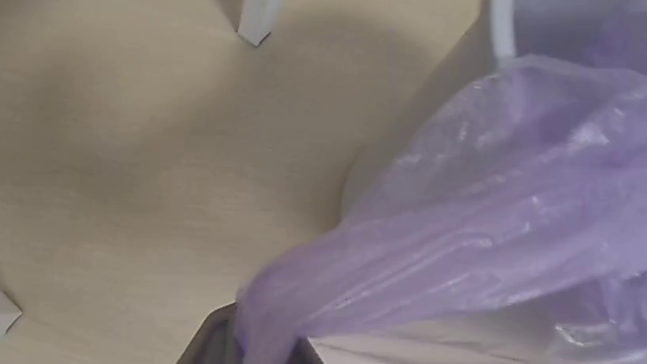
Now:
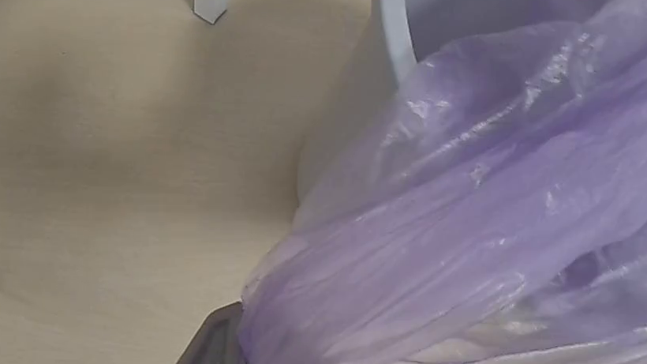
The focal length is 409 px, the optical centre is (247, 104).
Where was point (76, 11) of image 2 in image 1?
[114, 24]
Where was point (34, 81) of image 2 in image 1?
[69, 96]
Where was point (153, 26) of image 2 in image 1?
[195, 45]
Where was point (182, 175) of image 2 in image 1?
[223, 203]
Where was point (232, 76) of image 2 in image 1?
[276, 101]
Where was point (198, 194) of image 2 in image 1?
[239, 224]
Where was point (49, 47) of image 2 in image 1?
[85, 61]
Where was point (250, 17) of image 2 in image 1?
[294, 41]
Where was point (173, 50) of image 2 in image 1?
[215, 72]
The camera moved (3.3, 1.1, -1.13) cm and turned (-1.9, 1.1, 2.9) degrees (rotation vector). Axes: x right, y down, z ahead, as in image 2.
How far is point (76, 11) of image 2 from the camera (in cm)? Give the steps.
In image 1: (114, 24)
Lens distortion: too large to triangulate
Depth: about 39.3 cm
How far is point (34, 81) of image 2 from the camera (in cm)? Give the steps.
In image 1: (69, 96)
Lens distortion: too large to triangulate
Depth: about 35.7 cm
